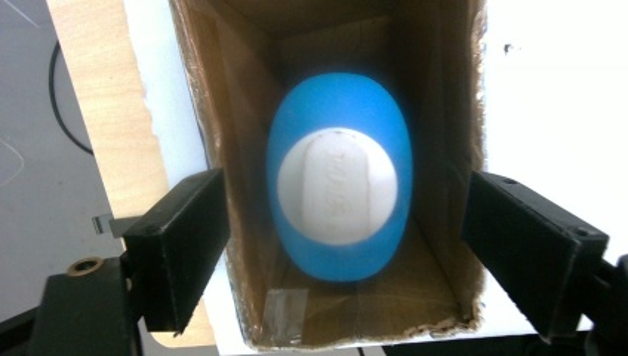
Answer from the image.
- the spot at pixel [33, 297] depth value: 116 cm
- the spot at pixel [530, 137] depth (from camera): 26 cm
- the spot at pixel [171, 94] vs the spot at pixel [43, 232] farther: the spot at pixel [43, 232]
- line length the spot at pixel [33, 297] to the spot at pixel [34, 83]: 76 cm
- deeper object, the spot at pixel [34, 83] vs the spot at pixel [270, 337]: the spot at pixel [34, 83]
